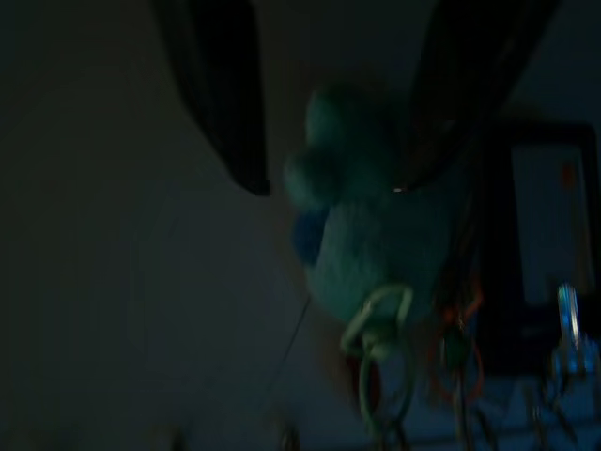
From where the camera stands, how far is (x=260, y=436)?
18.9cm

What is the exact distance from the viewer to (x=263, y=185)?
10.1 centimetres

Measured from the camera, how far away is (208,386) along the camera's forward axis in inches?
7.33

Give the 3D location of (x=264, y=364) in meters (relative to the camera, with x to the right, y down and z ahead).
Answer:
(-0.019, 0.068, 0.191)

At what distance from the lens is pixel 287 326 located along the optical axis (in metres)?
0.193

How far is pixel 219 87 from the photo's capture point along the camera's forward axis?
0.237 feet

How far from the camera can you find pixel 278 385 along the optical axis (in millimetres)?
191

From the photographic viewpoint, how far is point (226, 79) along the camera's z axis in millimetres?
72

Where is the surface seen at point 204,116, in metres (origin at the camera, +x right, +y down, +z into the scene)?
(-0.020, -0.024, 0.077)

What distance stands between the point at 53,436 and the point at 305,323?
0.132 m

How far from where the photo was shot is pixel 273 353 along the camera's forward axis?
0.629 ft

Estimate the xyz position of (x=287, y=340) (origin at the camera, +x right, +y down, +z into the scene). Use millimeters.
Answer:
(-7, 56, 193)

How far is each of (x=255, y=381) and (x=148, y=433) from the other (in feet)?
0.186

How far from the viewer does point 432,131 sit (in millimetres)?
85
